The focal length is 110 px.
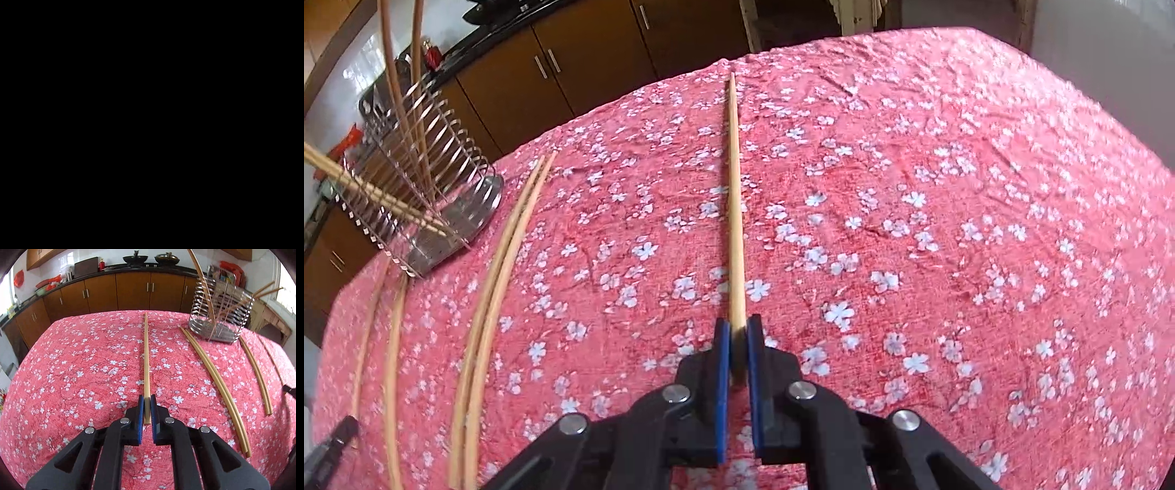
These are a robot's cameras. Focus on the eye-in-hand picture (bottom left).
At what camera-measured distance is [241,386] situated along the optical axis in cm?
14.1

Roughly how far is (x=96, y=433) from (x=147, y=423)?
0.058 metres

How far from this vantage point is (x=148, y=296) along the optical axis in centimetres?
107.3

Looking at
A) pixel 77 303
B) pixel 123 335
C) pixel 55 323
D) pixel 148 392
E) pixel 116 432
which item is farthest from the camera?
pixel 77 303

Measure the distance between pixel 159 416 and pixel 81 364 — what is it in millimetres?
141

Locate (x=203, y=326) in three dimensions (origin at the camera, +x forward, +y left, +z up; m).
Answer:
(0.204, -0.115, 0.089)

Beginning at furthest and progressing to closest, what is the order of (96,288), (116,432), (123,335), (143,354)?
1. (96,288)
2. (123,335)
3. (143,354)
4. (116,432)

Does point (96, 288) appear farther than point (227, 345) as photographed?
Yes

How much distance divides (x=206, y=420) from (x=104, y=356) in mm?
168

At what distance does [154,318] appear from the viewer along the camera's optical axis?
0.254 m

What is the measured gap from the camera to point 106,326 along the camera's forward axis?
0.229m

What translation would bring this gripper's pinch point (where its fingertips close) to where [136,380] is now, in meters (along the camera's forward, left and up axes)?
(0.015, 0.014, 0.021)

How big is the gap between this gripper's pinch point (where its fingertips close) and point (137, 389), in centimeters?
1.7

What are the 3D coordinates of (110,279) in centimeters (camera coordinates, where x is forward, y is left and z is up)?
(87.5, 38.5, 94.4)

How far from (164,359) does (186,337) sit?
8.1 cm

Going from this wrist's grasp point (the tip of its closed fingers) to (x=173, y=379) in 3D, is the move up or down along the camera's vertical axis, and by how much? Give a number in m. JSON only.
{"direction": "up", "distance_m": 0.021}

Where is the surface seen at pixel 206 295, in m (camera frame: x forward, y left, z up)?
(0.159, -0.111, 0.138)

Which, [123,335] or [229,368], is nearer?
[229,368]

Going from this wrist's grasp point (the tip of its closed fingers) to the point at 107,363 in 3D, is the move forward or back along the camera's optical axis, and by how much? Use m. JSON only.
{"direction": "forward", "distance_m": 0.031}

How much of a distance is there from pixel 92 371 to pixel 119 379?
1.71 inches

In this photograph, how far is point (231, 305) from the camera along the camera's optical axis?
0.159m

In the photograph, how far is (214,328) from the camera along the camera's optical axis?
0.623 feet

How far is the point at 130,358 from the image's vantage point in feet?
0.554

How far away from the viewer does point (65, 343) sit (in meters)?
0.193

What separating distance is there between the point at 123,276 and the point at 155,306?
0.504m

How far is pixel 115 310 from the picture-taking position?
1183mm

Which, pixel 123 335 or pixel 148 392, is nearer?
pixel 148 392
